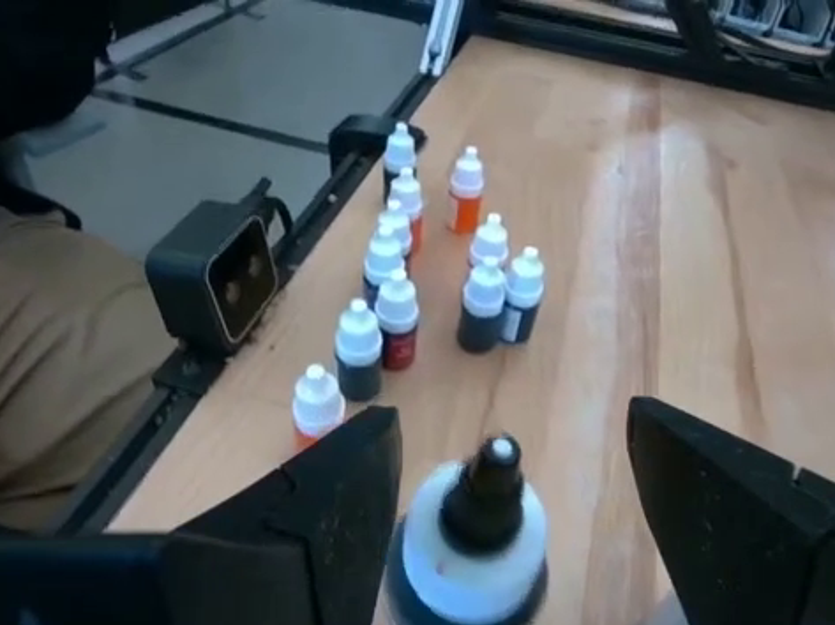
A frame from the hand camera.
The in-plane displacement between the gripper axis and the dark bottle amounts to 0.4 in left and 0.5 in down.
